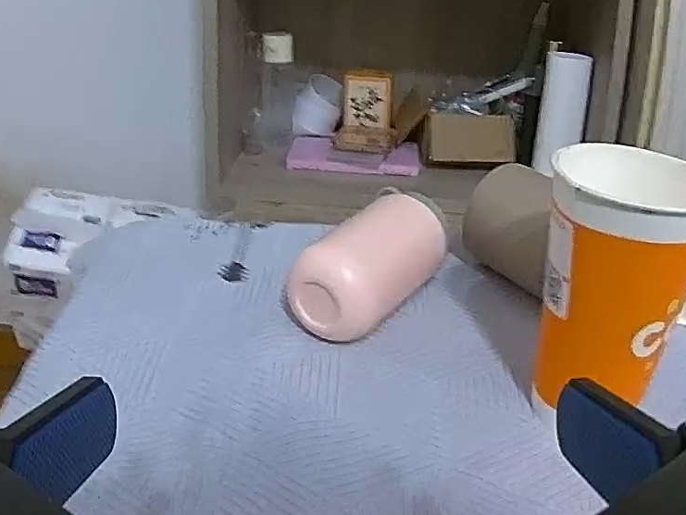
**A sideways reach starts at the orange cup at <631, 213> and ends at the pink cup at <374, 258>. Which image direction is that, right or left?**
Left.

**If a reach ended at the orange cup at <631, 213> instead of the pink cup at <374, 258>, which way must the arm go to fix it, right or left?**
Left.

